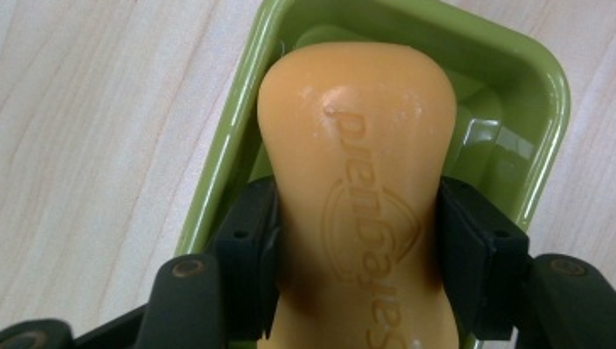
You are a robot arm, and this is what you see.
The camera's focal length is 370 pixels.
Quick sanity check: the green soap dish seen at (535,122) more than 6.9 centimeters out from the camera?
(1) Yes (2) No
(1)
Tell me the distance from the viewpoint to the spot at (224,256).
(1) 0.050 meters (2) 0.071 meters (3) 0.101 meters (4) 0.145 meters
(2)
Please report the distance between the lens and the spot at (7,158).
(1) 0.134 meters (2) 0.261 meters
(1)
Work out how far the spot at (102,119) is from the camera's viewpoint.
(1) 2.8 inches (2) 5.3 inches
(2)
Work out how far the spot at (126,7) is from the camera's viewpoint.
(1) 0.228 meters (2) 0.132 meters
(2)
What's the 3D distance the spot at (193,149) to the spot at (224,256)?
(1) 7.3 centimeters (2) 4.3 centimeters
(1)
